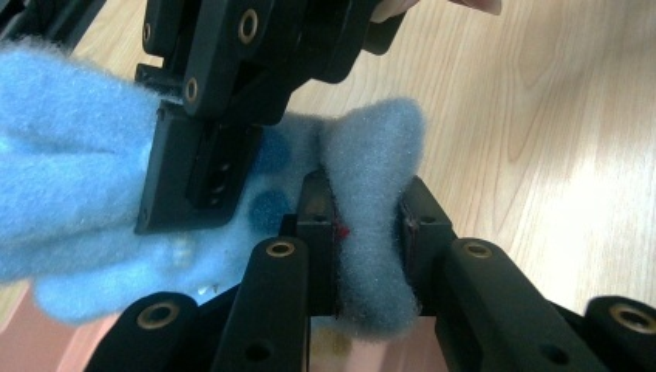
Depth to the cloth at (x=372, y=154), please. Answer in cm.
8.9
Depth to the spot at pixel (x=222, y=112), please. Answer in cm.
7.5
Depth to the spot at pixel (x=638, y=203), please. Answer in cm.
19.5
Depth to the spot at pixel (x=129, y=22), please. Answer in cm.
38.1
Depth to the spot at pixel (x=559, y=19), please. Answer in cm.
24.8
